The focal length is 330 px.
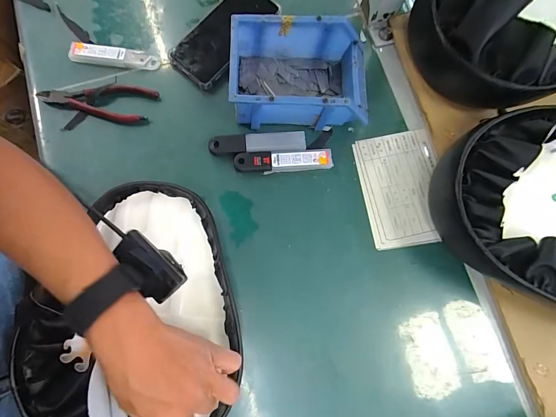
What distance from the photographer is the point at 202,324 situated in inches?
13.55

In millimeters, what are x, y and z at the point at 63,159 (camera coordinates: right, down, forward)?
(-296, -68, 417)

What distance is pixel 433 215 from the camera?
0.434 m

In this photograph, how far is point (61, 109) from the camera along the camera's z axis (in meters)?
0.427

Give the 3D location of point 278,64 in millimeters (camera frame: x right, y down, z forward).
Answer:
(-1, -209, 475)

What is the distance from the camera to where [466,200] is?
0.387 m

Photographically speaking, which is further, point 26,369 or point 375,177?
point 375,177

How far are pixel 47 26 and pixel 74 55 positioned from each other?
78mm

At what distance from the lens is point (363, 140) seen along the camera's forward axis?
46.6 centimetres

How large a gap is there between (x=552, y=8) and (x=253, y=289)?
0.525 meters

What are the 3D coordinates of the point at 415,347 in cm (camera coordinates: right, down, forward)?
(16.4, 16.9, 41.7)

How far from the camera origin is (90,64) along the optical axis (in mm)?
448

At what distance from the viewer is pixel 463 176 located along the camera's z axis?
0.392 meters

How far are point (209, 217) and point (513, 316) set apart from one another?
0.386m

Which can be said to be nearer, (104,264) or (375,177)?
(104,264)

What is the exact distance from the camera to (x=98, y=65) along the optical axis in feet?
1.471

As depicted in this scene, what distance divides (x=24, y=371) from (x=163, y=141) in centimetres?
30.4

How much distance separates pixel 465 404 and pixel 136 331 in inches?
15.47

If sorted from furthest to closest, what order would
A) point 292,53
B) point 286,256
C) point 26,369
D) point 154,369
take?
1. point 292,53
2. point 286,256
3. point 26,369
4. point 154,369

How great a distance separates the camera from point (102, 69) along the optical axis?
450mm

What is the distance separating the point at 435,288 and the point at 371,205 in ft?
0.420

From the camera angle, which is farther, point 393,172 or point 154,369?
point 393,172

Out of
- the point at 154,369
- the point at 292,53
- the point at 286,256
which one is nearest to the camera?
the point at 154,369
